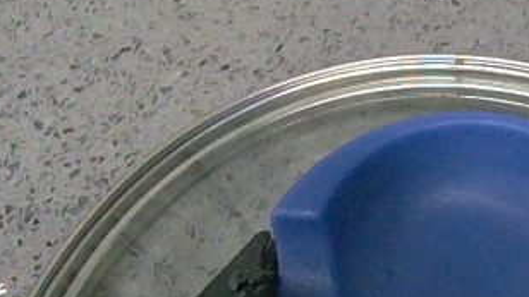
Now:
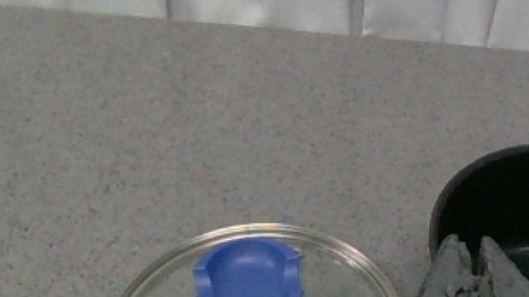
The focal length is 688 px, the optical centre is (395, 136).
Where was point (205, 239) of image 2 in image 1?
[332, 92]
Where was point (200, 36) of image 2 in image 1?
out of view
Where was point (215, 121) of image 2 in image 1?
out of view
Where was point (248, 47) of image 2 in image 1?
out of view
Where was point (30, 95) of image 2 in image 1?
out of view
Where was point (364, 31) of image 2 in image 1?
out of view
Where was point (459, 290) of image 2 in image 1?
on the gripper
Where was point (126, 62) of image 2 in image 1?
out of view
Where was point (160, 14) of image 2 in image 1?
out of view
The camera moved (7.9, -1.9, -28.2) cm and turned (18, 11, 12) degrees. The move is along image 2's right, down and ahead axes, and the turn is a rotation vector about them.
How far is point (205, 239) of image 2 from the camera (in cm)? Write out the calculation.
In image 1: (332, 92)
Lens distortion: small
Corrected for the turn = (332, 92) rotated by (-18, -11, -12) degrees = (205, 344)
Shift in y = 344 - 239 = 105 px
Pixels from centre = 344 - 136 = 208 px
Depth = (focal length × move down - pixels from centre × move ahead) / shift = (688 × (-1.9) - 208 × (-28.2)) / 105 = (-1307.2 - (-5865.6)) / 105 = 4558.4 / 105 = 43.4 cm
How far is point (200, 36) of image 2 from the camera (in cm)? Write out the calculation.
In image 1: out of view, so can't triangulate
Estimated depth ≈ 66.2 cm
